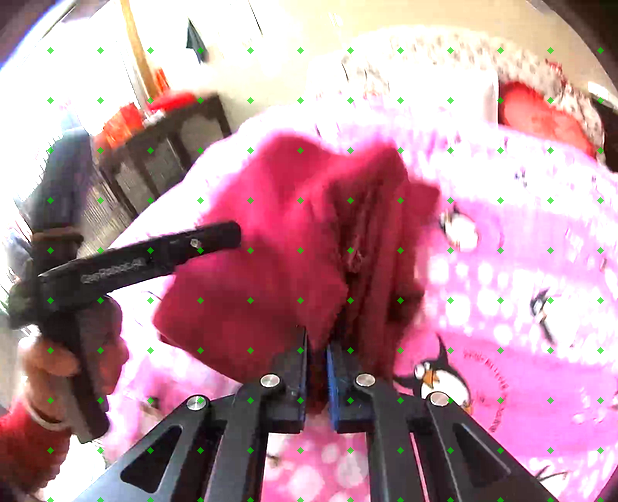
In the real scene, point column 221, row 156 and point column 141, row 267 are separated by forty-four centimetres, point to point.
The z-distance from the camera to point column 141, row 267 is nine centimetres.
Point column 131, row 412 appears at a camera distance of fourteen centimetres.
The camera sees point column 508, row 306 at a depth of twelve centimetres.
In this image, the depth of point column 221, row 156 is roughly forty-four centimetres.
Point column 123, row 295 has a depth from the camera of twenty-four centimetres.
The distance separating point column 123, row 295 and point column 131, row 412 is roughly sixteen centimetres.
